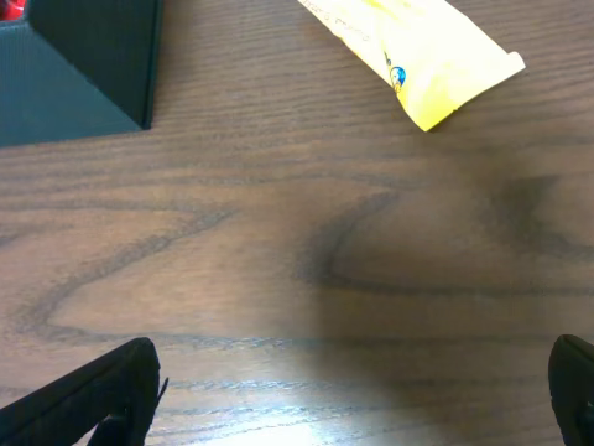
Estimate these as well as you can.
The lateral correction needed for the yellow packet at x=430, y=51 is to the right.
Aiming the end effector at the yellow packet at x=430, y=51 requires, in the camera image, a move up.
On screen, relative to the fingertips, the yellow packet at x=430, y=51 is higher.
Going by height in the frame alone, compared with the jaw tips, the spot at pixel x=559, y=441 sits lower.
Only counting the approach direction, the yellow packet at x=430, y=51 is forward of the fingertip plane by 13.1cm.
